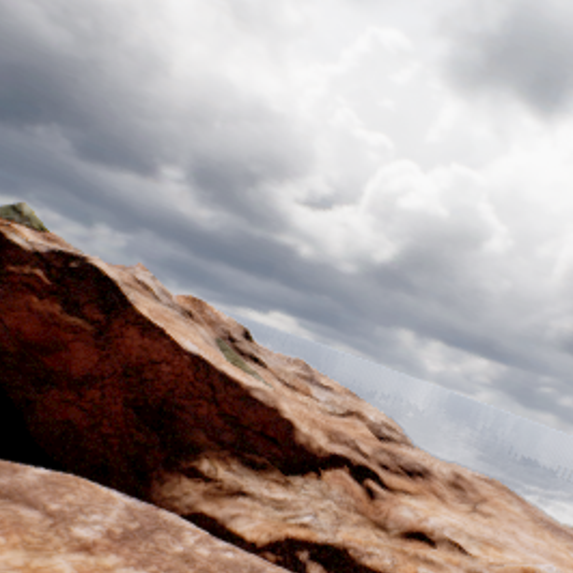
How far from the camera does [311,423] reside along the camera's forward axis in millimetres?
40125

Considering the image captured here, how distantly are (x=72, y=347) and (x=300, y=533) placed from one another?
14.8 meters

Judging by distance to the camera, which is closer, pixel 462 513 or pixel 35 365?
pixel 35 365

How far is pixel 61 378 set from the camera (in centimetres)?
3507

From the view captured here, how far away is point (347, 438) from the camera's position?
133 ft

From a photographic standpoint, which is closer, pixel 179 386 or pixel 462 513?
pixel 179 386

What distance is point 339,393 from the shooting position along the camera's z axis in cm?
5807

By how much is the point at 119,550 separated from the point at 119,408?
15.0 metres

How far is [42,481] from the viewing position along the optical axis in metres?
21.4

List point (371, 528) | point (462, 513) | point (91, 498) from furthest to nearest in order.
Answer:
1. point (462, 513)
2. point (371, 528)
3. point (91, 498)

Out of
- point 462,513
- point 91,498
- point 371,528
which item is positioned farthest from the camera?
point 462,513

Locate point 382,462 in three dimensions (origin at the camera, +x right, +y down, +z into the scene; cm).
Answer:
(602, 1108, 4130)

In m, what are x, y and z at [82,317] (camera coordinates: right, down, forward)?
(-10.22, 1.91, 36.53)

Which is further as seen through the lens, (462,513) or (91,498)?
(462,513)

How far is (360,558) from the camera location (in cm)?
2939

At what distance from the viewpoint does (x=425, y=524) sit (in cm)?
3637

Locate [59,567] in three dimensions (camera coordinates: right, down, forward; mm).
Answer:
(-5746, 7318, 17668)

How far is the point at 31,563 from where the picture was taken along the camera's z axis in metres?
17.6

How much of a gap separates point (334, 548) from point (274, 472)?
706 cm

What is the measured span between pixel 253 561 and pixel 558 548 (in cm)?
2945

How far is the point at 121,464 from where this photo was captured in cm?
3225

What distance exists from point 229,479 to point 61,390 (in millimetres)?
9294

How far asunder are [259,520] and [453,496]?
56.4 feet
